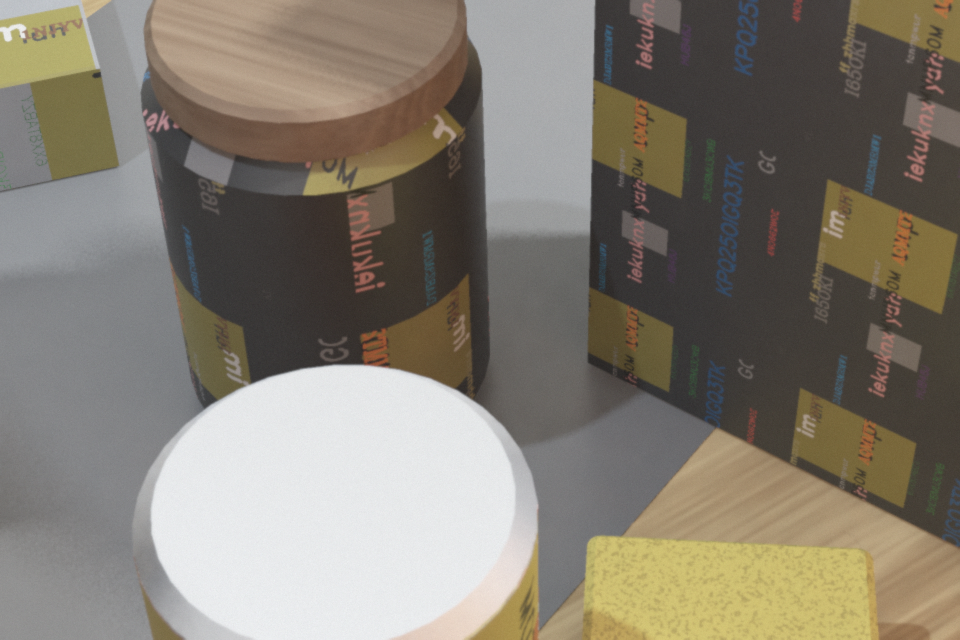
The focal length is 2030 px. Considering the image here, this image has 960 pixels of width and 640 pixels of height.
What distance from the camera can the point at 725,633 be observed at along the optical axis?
44.1 centimetres

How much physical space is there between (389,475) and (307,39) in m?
0.123

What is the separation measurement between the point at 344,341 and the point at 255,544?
0.405 feet

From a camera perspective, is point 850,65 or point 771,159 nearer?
point 850,65

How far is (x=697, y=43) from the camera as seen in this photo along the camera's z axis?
44.4cm

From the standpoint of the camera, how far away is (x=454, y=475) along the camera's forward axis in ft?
1.217

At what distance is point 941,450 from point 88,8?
0.325 m

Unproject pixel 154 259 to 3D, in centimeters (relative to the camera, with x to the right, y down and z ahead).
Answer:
(-9.2, -1.7, 57.3)

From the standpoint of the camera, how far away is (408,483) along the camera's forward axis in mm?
370

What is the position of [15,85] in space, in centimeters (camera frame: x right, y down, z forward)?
(-13.0, -6.6, 57.0)

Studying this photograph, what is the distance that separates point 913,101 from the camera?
16.41 inches

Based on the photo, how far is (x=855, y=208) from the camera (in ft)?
1.461

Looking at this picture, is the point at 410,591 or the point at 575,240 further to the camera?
the point at 575,240

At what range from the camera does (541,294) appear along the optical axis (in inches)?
22.02

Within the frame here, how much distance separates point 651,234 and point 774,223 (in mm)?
38

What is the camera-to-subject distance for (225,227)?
45.8 cm

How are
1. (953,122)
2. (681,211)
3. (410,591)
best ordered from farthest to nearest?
(681,211) → (953,122) → (410,591)

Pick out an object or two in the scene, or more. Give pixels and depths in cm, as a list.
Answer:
- jar (321,186): 44.5 cm
